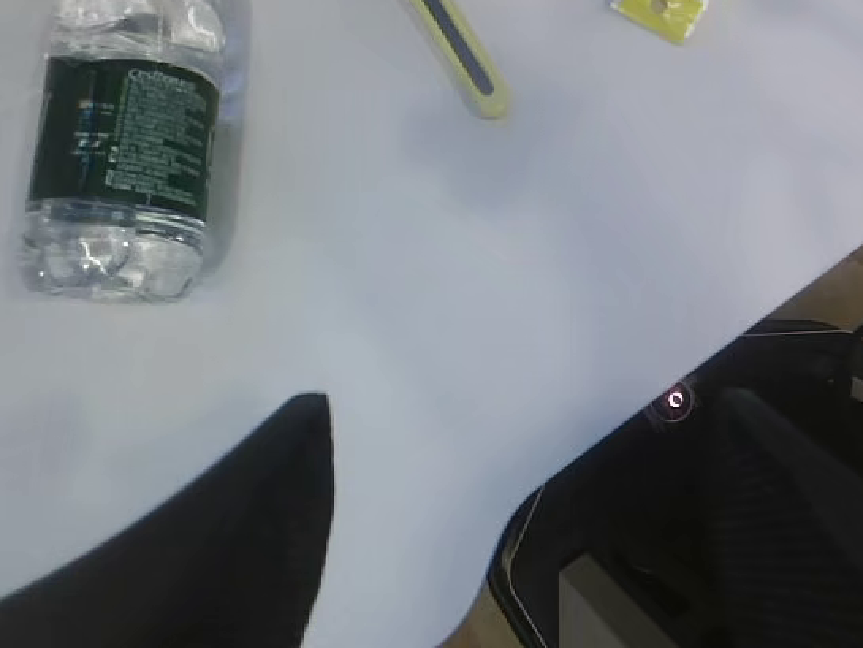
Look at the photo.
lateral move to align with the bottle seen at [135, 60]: 13.5 cm to the left
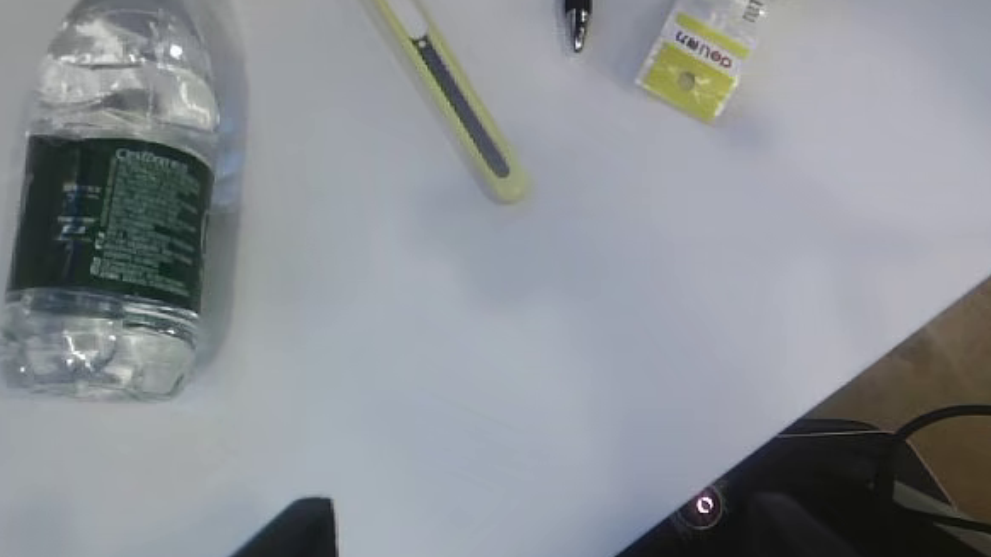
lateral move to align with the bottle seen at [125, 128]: 13.6 cm to the left
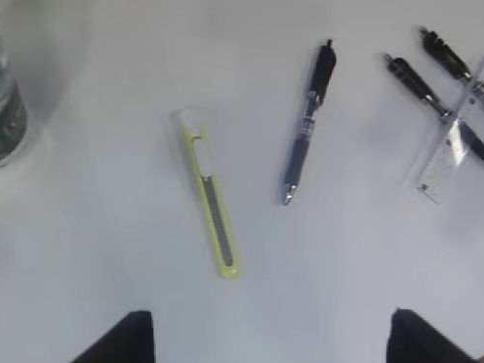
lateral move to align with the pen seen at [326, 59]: 4.7 cm to the right
